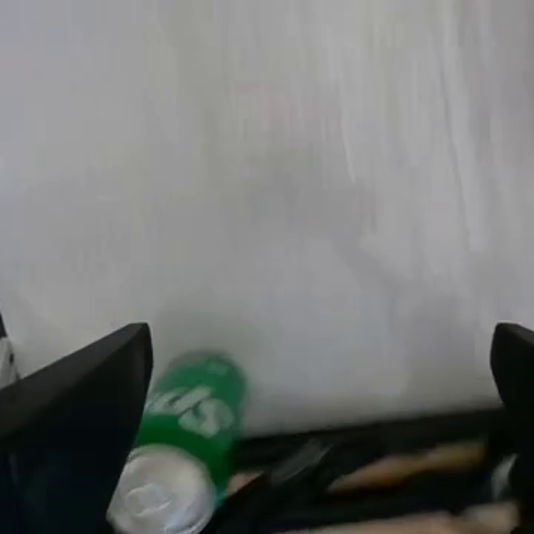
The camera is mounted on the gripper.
### Report the horizontal and vertical correction that brings the gripper in line with the green can.
Left: 6.2 cm, down: 12.5 cm

### Need depth of the green can from the camera.
23.9 cm

